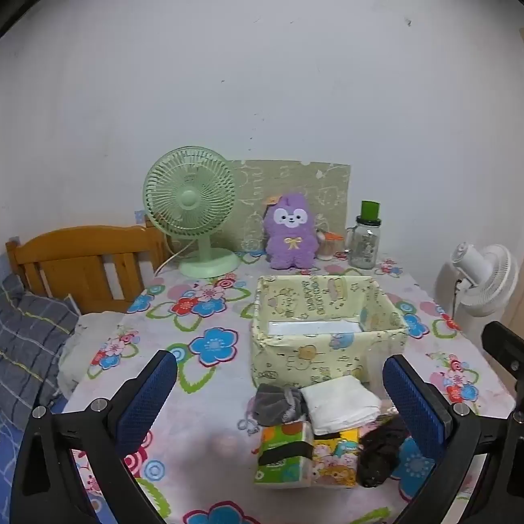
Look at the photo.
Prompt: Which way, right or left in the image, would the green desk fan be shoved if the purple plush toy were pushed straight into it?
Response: Left.

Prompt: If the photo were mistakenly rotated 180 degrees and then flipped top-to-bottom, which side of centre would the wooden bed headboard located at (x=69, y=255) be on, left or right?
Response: Right.

